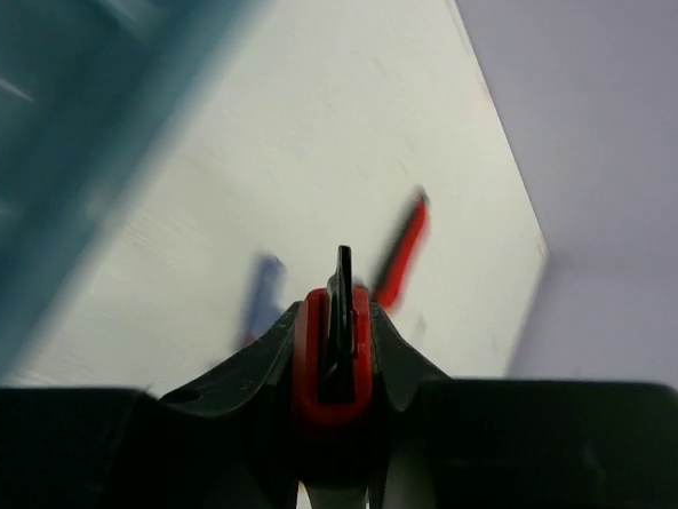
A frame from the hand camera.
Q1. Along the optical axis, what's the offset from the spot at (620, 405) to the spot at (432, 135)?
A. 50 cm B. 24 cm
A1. A

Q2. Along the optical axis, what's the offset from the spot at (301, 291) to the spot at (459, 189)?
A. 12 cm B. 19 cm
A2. B

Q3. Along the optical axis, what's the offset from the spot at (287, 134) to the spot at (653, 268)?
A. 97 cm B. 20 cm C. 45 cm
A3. C

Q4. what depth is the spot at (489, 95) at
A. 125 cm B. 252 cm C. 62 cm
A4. C

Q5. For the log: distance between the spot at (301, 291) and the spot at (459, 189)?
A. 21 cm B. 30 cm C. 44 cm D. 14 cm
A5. B

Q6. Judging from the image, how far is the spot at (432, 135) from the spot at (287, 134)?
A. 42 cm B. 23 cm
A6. B

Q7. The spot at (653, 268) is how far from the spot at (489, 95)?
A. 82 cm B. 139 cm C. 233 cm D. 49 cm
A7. D

